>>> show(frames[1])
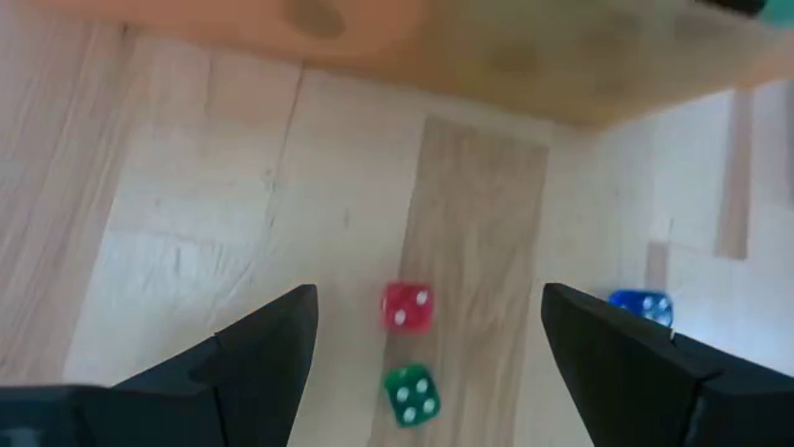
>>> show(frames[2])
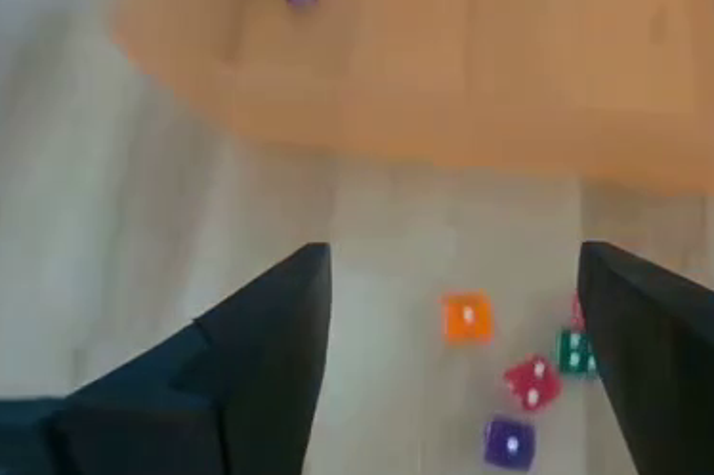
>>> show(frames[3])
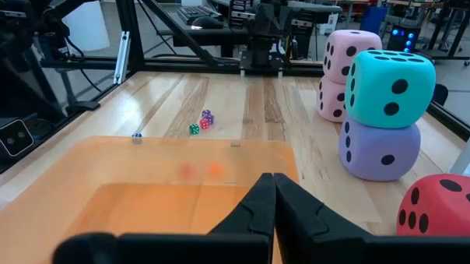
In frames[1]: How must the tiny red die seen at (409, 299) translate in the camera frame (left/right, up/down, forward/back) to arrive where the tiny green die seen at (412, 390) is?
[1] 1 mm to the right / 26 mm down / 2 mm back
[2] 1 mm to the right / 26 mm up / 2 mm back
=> [1]
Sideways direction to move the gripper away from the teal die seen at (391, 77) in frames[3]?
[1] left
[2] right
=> [1]
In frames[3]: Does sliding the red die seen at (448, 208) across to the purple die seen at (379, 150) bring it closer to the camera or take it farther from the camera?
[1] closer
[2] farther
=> [2]
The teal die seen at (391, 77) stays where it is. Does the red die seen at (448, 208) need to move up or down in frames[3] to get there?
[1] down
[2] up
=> [2]
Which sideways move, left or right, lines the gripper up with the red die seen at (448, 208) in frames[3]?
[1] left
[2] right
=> [2]
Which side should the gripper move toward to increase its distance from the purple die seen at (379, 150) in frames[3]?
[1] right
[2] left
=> [2]
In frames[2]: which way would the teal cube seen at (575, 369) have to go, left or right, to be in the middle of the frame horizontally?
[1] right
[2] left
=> [2]
